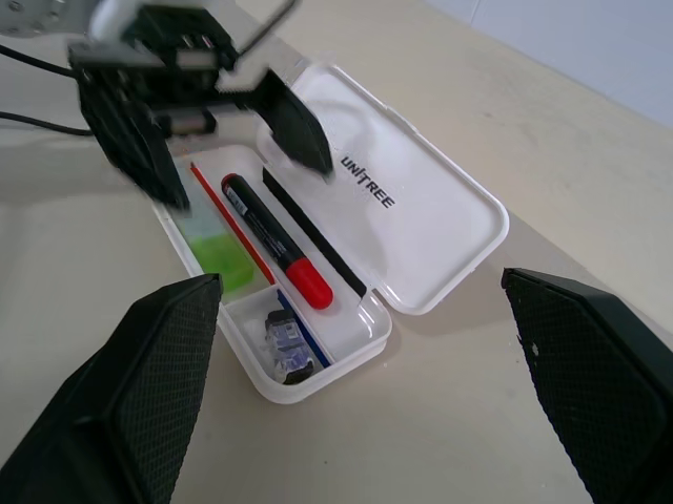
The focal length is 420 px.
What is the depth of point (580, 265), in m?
0.32
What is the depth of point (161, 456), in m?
0.07
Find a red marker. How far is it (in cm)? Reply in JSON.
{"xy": [288, 256], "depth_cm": 26.0}
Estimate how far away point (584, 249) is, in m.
0.34
